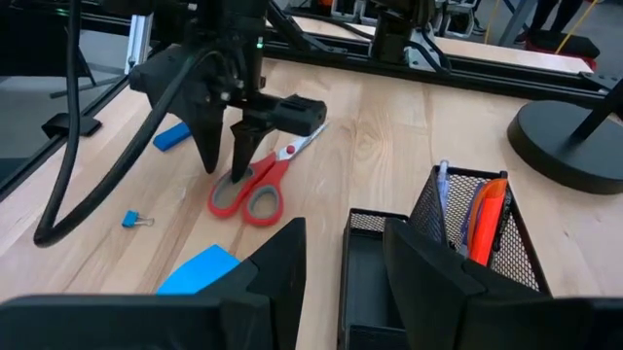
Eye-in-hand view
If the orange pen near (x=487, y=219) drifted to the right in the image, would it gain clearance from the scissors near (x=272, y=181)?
yes
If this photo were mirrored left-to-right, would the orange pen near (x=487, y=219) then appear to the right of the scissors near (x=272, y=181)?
no
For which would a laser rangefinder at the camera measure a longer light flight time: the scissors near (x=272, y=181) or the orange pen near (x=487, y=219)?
the scissors
